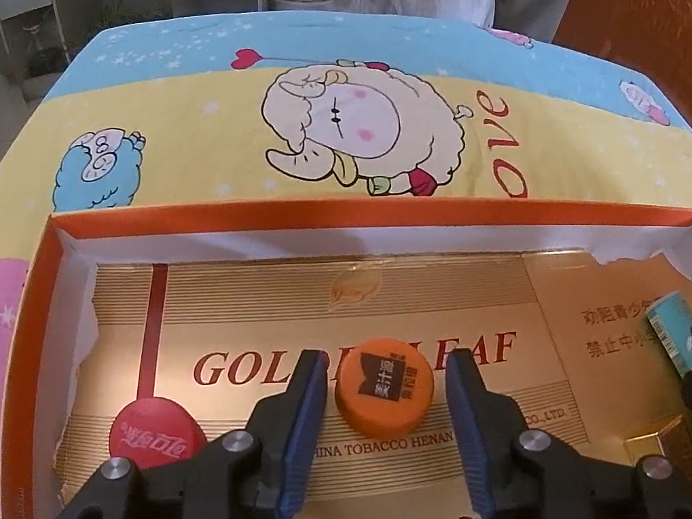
How wide does the orange bottle cap @ (384, 381) measure?
2.9 cm
Depth estimate for the red cap @ (149, 431), please.
9.5 cm
